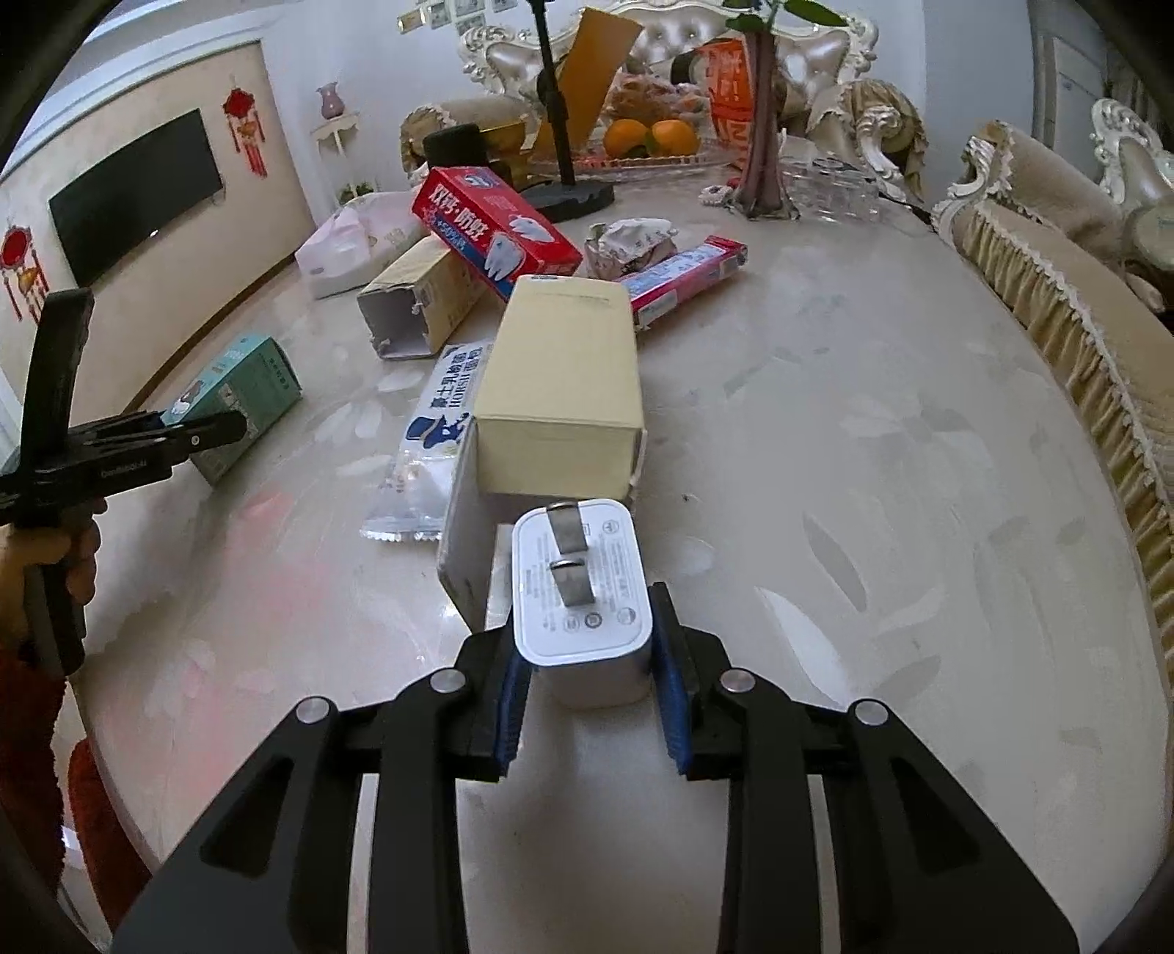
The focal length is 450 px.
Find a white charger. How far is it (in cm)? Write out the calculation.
Pixel: (580, 591)
Opposite edges: (514, 612), (647, 597)
Span in the image = sqrt((647 - 514)^2 + (612 - 597)^2) = 134 px
Real span: about 2.8 cm
Depth = focal length * real span / span in the image = 450 * 2.8 / 134 = 9.4 cm
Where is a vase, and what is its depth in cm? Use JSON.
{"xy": [760, 197], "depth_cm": 34.5}
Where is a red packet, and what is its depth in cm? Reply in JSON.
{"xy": [739, 107], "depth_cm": 41.4}
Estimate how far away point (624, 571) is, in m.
0.10
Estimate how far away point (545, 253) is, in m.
0.22
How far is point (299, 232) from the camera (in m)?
2.50
